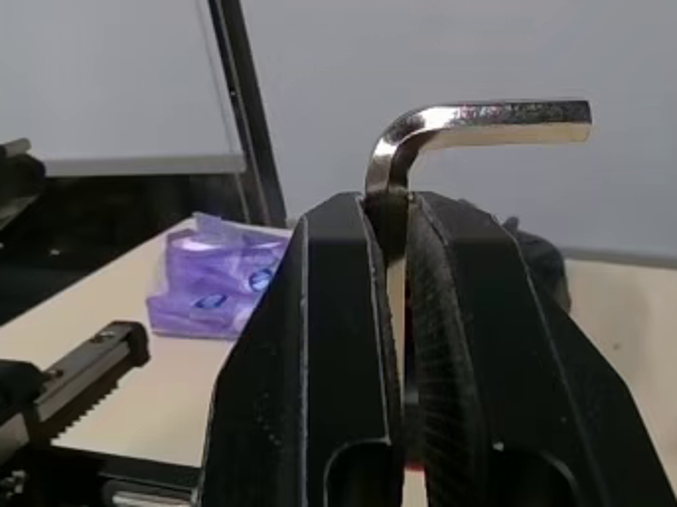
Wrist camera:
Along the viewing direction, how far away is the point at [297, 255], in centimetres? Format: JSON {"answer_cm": 7.8}
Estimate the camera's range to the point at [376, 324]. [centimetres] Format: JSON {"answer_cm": 6.8}
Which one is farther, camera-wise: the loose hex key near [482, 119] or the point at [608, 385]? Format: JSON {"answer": "loose hex key near [482, 119]"}
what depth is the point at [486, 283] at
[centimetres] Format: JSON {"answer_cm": 7.4}
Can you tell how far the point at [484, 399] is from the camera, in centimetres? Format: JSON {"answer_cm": 6.6}
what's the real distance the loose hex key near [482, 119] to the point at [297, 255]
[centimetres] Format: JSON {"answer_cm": 3.4}
